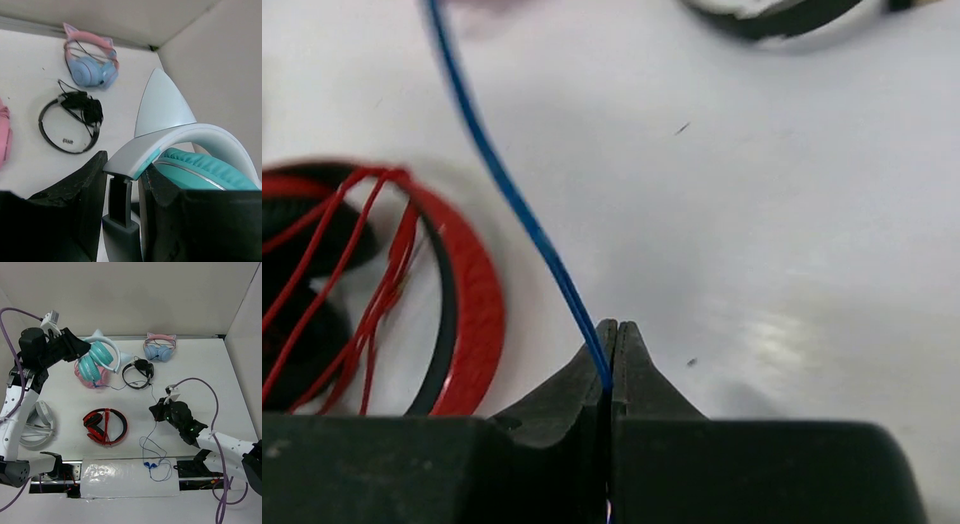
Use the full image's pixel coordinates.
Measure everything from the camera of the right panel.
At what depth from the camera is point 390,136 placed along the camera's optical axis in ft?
1.19

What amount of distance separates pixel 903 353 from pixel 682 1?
20.6 centimetres

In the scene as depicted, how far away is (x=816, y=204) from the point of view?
0.21 m

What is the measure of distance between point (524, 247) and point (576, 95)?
95mm

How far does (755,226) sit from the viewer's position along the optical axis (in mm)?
225

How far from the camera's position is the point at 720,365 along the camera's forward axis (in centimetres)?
21.4

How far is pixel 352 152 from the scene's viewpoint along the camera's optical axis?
14.86 inches

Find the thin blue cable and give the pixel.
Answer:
(502, 178)

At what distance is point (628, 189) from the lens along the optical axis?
0.855 feet

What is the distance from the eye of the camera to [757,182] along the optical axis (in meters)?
0.23

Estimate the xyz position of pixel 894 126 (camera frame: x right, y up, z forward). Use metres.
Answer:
(0.122, 0.059, 0.208)

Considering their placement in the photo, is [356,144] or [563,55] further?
[356,144]

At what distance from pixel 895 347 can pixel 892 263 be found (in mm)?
34

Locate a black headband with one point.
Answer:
(779, 6)

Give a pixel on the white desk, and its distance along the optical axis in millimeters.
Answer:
[792, 222], 217 millimeters

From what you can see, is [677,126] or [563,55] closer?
[677,126]

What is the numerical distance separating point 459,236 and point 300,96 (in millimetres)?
283

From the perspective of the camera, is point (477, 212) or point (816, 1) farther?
point (477, 212)

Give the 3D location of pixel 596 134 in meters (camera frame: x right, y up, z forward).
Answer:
(-0.008, 0.071, 0.280)

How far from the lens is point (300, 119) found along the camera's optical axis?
1.387ft
